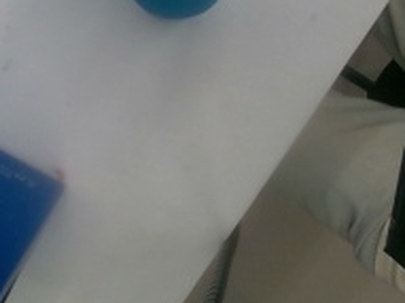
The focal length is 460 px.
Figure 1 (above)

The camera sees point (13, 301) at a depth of 15.5 inches.
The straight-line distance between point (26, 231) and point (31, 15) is 6.3 inches.
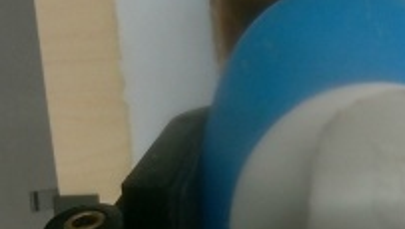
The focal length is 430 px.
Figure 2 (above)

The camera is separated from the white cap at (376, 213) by 2.1 inches.
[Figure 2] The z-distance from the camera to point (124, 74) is 15.8 inches.
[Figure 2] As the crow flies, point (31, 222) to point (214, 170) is 49.4 inches.
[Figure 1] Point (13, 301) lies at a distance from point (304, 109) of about 11.6 inches.
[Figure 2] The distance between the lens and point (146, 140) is 15.7 inches.
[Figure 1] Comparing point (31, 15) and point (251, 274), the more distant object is point (251, 274).
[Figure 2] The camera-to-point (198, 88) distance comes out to 14.9 inches.
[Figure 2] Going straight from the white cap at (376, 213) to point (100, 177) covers 15.5 inches.
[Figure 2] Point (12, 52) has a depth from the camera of 47.4 inches.
